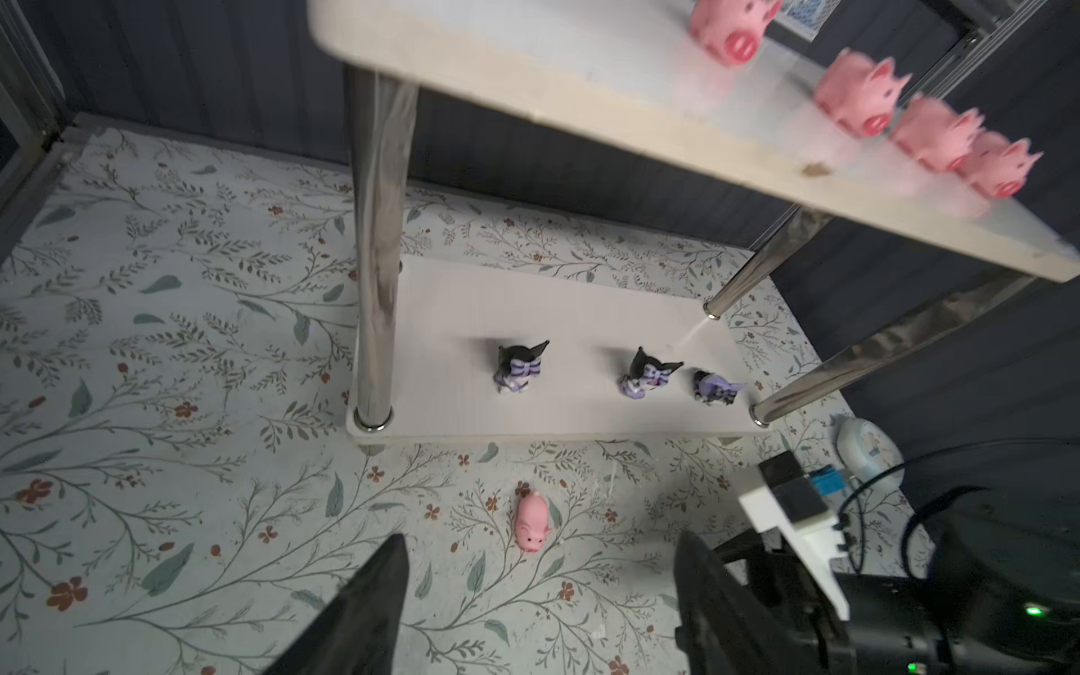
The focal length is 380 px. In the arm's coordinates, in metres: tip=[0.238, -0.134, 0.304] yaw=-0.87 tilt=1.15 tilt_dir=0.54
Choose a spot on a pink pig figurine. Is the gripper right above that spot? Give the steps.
Pink pig figurine: at (530, 523)
Where the gripper would land: (418, 623)
Error right in the picture ≈ 0.088 m
Error up in the picture ≈ 0.071 m
Picture right, in the arm's axes = (cos(yaw), sin(yaw)) = (cos(-0.87), sin(-0.87)) = (0.645, -0.764)
Picture up, in the arm's axes = (-sin(yaw), cos(yaw)) = (0.764, 0.645)
Move = error right × picture right + error up × picture up = 0.088 × (0.645, -0.764) + 0.071 × (0.764, 0.645) = (0.111, -0.021) m
Goal = tip + move = (0.238, -0.134) + (0.111, -0.021) = (0.349, -0.155) m
Distance to move = √(0.111² + (-0.021)²) = 0.113 m
Lined up (within 0.02 m)? 0.113 ≥ 0.02, so no
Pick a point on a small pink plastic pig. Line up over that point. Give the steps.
Small pink plastic pig: at (856, 92)
Where the gripper would land: (418, 623)
Error right in the picture ≈ 0.161 m
Error up in the picture ≈ 0.208 m
Picture right, in the arm's axes = (cos(yaw), sin(yaw)) = (cos(-0.87), sin(-0.87)) = (0.645, -0.764)
Picture up, in the arm's axes = (-sin(yaw), cos(yaw)) = (0.764, 0.645)
Move = error right × picture right + error up × picture up = 0.161 × (0.645, -0.764) + 0.208 × (0.764, 0.645) = (0.263, 0.011) m
Goal = tip + move = (0.238, -0.134) + (0.263, 0.011) = (0.501, -0.123) m
Distance to move = √(0.263² + 0.011²) = 0.263 m
Lined up before the move (within 0.02 m)? 0.263 ≥ 0.02, so no
